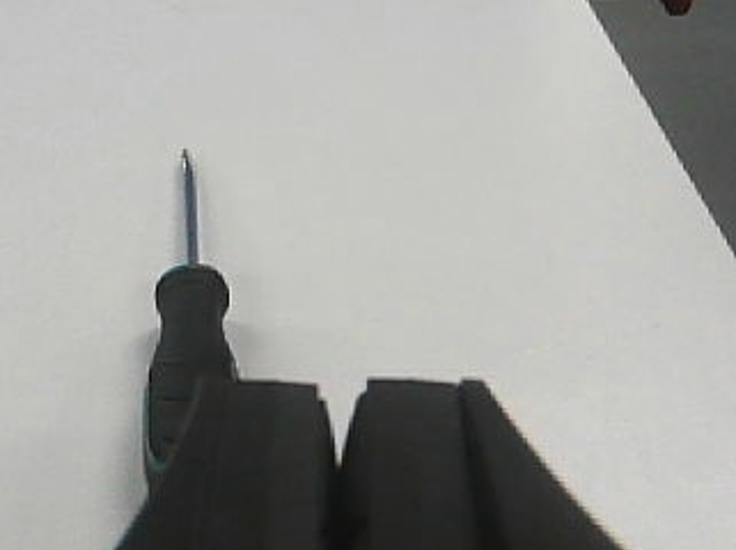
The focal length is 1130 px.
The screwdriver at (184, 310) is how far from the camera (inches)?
Looks like 14.4 in.
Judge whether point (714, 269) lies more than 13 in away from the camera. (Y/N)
Y
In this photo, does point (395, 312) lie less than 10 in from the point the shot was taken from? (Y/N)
N
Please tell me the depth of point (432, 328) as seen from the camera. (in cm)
The camera is 40.2 cm from point (432, 328).
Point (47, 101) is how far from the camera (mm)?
Close to 521 mm.
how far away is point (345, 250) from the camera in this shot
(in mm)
Roughly 436 mm.
